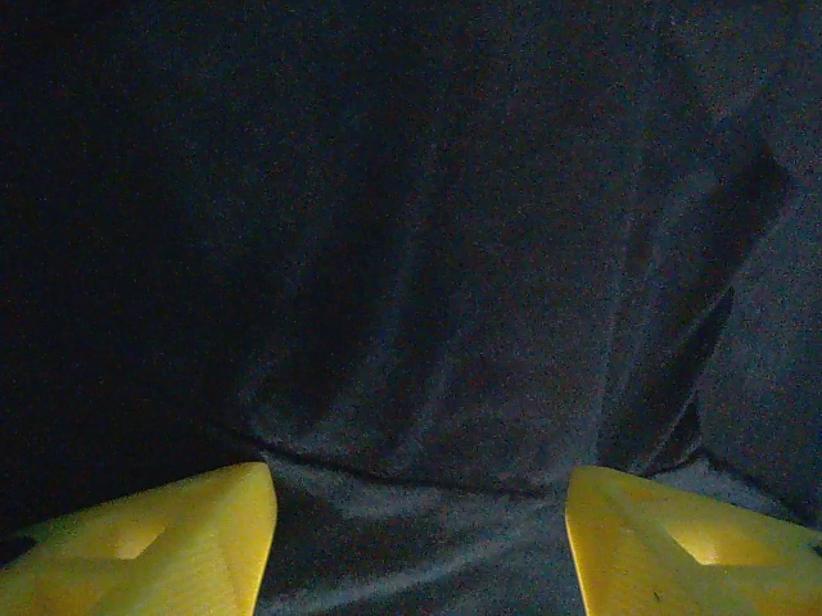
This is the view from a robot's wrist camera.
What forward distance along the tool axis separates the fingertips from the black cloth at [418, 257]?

3.3 cm

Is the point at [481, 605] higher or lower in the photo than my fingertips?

lower

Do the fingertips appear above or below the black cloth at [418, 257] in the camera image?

below

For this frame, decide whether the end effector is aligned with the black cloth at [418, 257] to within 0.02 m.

no

